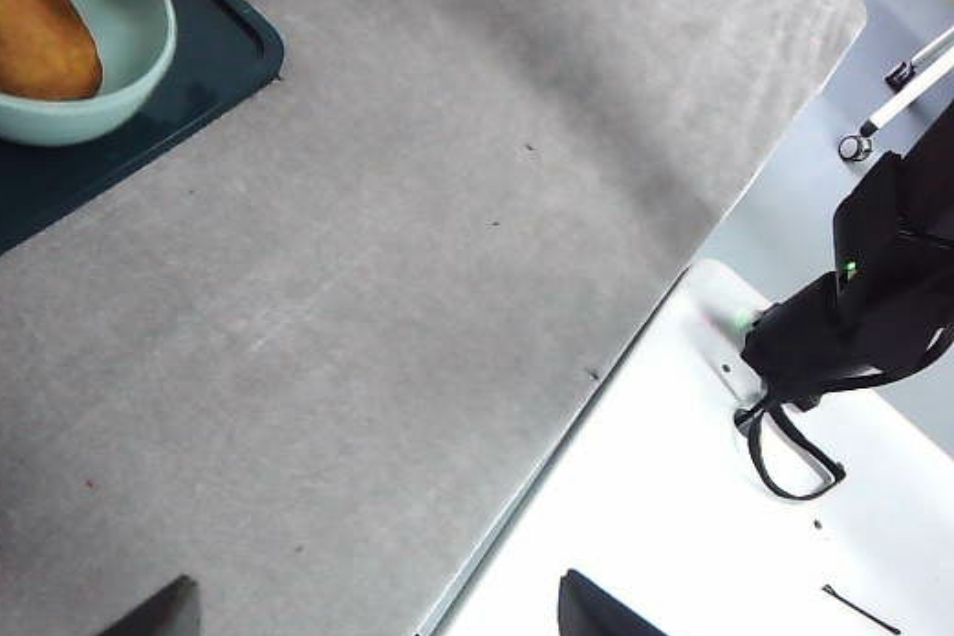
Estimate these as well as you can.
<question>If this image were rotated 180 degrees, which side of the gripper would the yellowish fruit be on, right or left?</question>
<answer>Right</answer>
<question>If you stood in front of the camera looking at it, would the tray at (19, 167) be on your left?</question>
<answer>No</answer>
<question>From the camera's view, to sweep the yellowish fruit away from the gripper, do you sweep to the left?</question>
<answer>Yes</answer>
